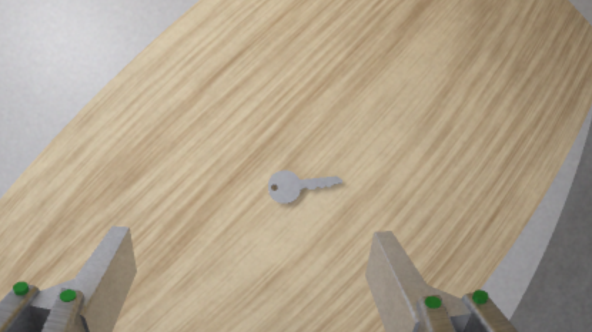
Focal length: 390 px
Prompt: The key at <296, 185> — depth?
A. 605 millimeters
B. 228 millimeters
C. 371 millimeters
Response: B.

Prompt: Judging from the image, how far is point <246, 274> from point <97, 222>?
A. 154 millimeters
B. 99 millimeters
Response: B.

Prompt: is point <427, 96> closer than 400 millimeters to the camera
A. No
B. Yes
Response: B.

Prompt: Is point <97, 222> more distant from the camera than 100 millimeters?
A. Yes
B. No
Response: A.

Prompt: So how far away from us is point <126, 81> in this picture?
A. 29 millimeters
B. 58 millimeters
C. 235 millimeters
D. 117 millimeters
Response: C.

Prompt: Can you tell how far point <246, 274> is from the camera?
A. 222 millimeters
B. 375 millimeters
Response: A.

